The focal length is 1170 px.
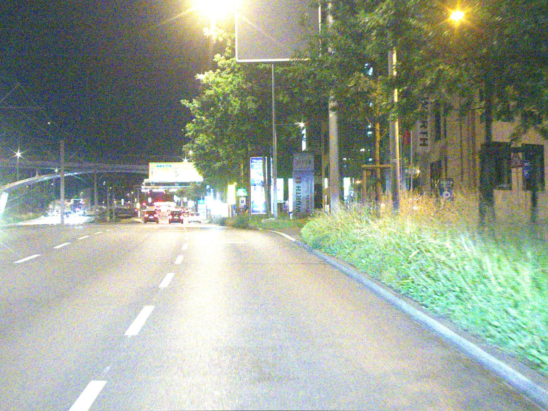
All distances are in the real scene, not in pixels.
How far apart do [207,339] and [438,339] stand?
2403 mm

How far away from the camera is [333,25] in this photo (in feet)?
107

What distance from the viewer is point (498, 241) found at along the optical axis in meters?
12.4

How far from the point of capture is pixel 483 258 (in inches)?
533

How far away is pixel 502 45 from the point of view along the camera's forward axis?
1413 cm

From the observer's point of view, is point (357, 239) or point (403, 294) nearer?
point (403, 294)

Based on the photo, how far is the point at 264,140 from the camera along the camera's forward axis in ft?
217

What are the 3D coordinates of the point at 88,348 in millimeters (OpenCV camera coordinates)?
(-1761, 1350, 11117)

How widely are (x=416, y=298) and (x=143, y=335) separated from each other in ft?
14.3

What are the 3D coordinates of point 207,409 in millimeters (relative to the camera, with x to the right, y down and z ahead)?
(-469, 1417, 8205)

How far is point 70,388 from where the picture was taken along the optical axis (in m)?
8.86

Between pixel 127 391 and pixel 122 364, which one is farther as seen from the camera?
pixel 122 364

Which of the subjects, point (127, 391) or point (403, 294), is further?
point (403, 294)

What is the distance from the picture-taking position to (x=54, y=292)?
56.7ft

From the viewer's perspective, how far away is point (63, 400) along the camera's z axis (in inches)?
332

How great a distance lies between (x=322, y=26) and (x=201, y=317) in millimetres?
19815

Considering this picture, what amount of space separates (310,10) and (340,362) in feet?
76.3

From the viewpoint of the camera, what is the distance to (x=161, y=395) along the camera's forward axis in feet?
28.8

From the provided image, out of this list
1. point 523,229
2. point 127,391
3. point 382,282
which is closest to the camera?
point 127,391

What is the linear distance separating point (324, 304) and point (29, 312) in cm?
392

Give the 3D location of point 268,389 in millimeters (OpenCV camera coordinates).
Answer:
(-46, 1400, 8998)

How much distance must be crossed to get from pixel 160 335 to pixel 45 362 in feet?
7.14

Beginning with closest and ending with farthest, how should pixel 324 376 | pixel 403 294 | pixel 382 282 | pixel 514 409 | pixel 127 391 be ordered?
pixel 514 409 → pixel 127 391 → pixel 324 376 → pixel 403 294 → pixel 382 282
